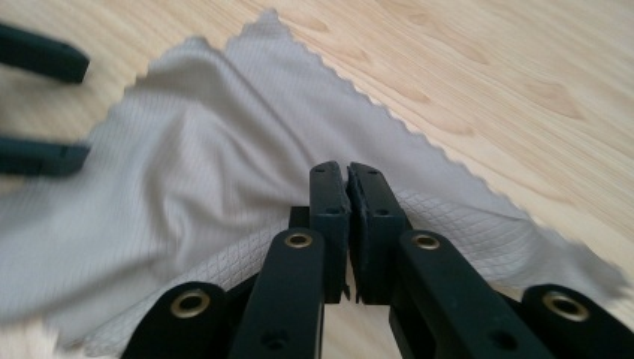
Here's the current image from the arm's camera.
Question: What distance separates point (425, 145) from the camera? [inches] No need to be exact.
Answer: Looks like 7 inches.

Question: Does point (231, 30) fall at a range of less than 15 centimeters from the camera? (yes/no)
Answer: no

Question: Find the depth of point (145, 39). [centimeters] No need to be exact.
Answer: Its depth is about 21 centimeters.

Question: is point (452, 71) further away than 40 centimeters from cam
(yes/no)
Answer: no

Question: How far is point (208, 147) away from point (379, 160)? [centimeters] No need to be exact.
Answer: I get 10 centimeters.

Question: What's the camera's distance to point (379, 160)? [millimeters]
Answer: Close to 184 millimeters.

